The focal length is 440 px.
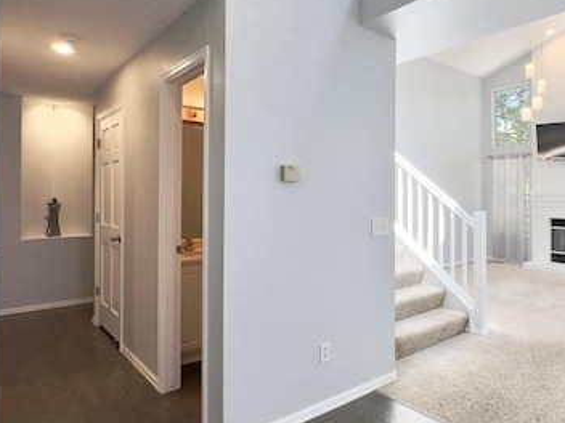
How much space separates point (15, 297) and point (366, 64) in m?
4.51

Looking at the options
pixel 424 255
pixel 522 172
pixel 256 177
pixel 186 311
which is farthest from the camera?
pixel 522 172

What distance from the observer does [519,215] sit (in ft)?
25.5

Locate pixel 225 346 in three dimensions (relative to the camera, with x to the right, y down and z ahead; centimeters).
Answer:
(-27, 68, 227)

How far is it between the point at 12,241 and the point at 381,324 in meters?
4.18

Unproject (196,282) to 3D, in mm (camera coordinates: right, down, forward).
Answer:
(-658, 558, 3582)

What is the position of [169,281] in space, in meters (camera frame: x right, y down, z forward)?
(-0.74, 0.46, 3.06)

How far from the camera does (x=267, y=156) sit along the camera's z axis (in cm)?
235

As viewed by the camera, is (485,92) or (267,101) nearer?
(267,101)

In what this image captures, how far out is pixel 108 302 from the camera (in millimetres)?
4348

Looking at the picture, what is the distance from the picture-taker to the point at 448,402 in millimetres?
2684

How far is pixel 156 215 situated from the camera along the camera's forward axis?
310 cm

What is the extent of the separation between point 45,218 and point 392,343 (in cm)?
427

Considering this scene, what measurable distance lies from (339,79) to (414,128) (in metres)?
4.99

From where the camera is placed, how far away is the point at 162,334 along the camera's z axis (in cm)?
306

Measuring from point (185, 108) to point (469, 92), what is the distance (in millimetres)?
6378

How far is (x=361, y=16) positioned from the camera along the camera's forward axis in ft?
8.79

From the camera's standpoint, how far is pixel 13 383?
326cm

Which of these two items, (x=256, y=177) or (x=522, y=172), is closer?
(x=256, y=177)

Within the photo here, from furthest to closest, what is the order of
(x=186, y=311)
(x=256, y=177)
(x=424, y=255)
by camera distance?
1. (x=424, y=255)
2. (x=186, y=311)
3. (x=256, y=177)

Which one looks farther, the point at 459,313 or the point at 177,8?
the point at 459,313

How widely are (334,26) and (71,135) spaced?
3.99 meters

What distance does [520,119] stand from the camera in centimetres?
792
